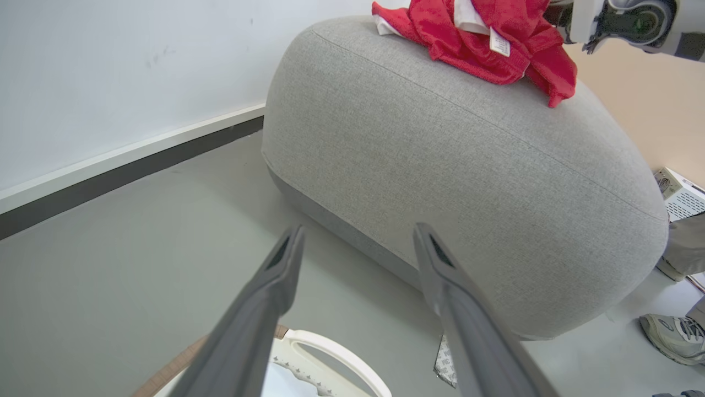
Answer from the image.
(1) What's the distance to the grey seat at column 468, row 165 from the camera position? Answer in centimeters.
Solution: 30.3
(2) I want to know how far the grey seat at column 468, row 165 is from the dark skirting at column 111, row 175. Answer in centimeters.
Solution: 56.1
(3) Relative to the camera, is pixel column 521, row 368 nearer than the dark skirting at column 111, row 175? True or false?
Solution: true
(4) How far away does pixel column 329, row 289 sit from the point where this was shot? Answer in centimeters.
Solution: 46.3
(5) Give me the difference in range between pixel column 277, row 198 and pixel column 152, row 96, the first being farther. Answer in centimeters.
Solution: 13.2
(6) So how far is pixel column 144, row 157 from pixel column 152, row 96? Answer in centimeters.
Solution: 11.2
